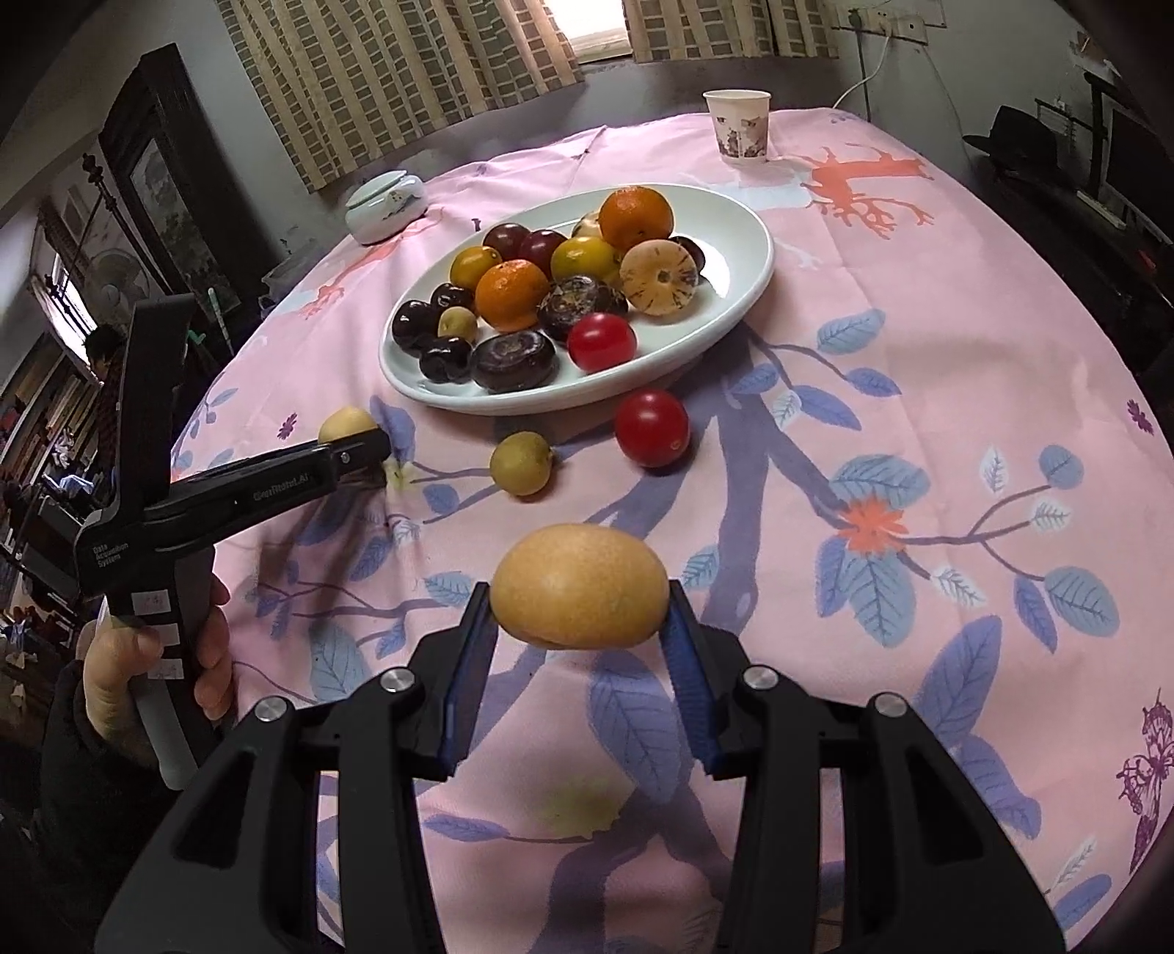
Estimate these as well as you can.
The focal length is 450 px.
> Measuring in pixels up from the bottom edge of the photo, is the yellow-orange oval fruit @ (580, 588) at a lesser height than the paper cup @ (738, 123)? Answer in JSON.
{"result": "yes"}
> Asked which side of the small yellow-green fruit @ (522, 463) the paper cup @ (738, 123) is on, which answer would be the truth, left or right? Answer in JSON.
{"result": "right"}
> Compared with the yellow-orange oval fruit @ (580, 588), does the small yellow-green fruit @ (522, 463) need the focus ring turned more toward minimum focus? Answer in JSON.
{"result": "no"}
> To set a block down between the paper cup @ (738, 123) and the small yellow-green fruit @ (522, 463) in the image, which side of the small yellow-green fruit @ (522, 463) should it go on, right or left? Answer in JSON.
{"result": "right"}
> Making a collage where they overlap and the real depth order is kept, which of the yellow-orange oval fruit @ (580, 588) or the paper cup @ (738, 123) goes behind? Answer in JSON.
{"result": "the paper cup"}
